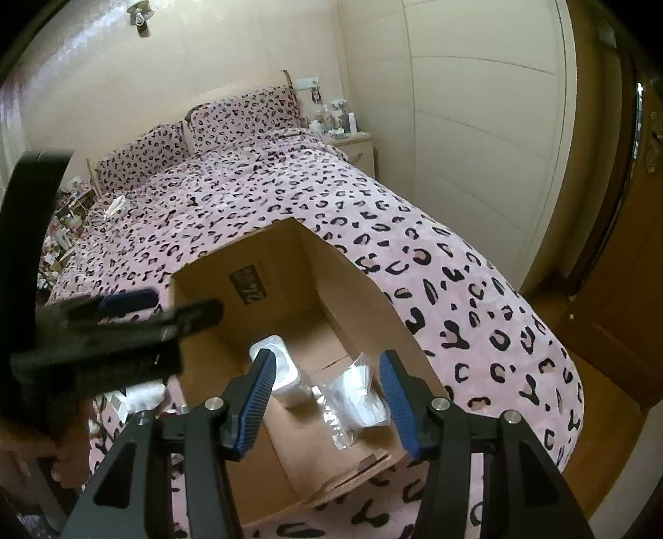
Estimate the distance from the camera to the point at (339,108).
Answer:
1570 millimeters
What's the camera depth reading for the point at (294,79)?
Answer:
1367 millimeters
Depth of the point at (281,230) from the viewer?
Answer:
251 millimeters
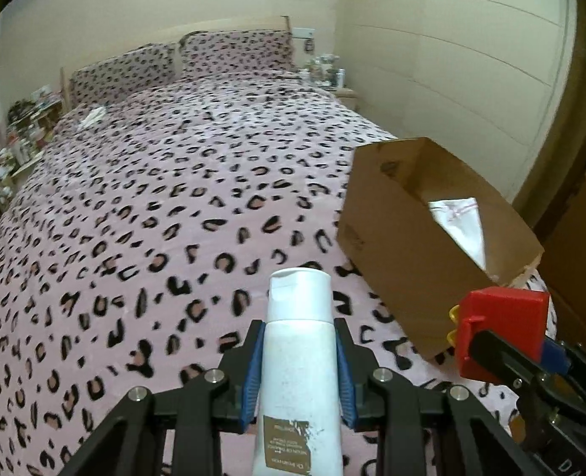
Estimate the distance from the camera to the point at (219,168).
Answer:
530 millimeters
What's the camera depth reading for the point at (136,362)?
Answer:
252 millimeters
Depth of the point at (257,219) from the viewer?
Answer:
413 millimeters
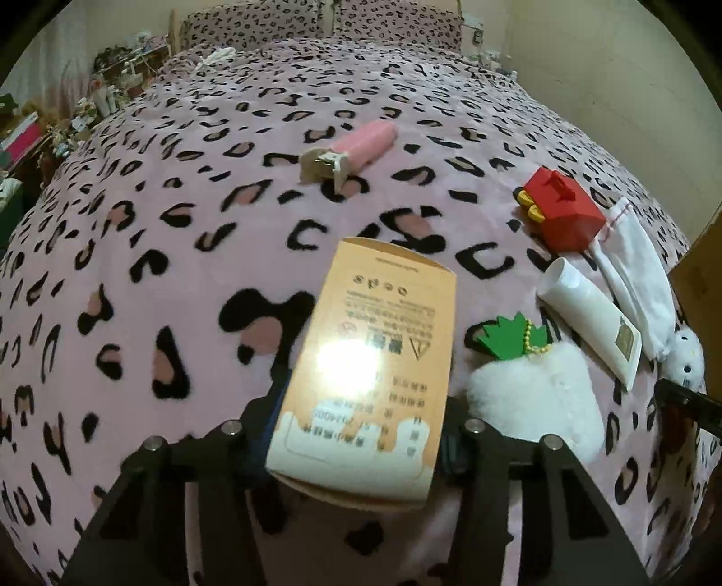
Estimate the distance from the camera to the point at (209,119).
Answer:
257 millimeters
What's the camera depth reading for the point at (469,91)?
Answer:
415 millimeters
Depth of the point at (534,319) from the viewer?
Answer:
130 millimeters
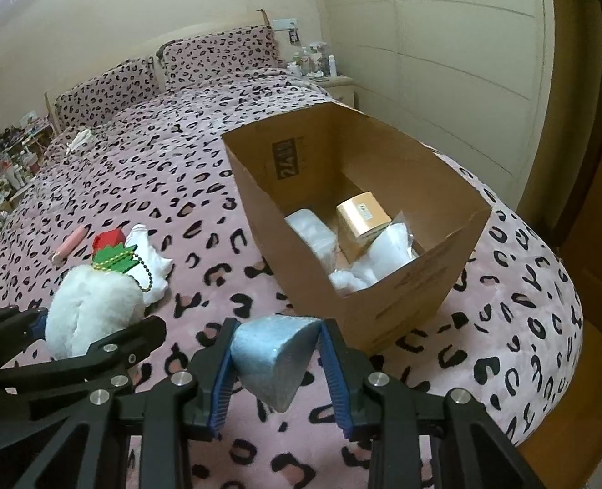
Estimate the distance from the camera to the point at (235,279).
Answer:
355 millimeters
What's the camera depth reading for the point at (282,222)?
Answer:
179 millimeters
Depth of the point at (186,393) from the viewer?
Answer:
66 millimeters
